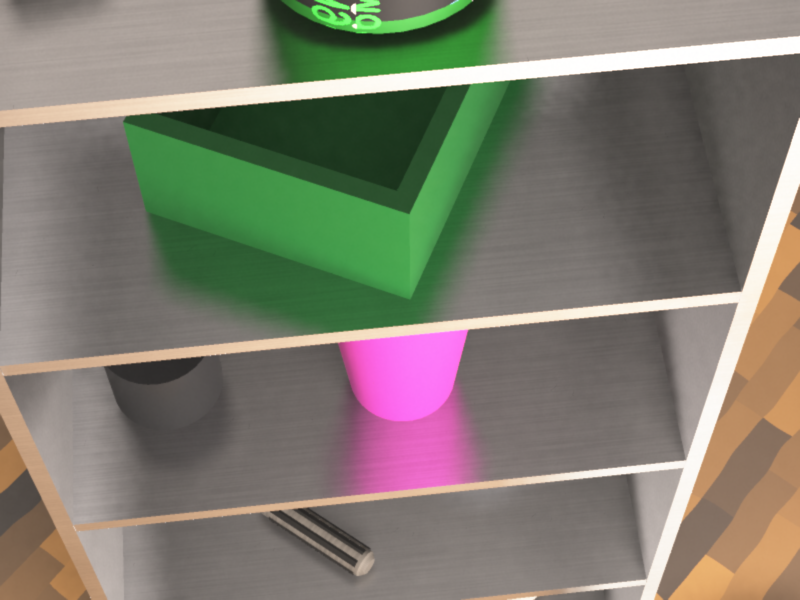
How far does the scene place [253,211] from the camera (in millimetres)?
593

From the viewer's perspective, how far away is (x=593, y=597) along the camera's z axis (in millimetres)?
1003

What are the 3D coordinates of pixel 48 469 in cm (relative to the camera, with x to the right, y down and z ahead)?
(-14.5, 7.0, 66.8)

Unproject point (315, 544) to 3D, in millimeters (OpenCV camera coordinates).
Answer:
(-45, 129, 854)

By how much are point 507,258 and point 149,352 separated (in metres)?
0.138

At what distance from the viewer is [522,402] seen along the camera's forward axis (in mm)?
744

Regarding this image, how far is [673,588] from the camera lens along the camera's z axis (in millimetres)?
1014

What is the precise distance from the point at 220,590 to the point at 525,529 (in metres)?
0.166

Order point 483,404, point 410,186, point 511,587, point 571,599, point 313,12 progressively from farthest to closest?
point 571,599 → point 511,587 → point 483,404 → point 410,186 → point 313,12

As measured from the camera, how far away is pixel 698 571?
101.9 cm

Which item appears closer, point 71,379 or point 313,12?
point 313,12

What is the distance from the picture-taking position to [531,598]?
981mm

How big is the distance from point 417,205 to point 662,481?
11.14 inches

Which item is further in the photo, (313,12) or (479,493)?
(479,493)

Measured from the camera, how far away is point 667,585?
1015 mm

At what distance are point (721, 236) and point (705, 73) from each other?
0.064 m

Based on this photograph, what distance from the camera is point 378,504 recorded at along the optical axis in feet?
2.880
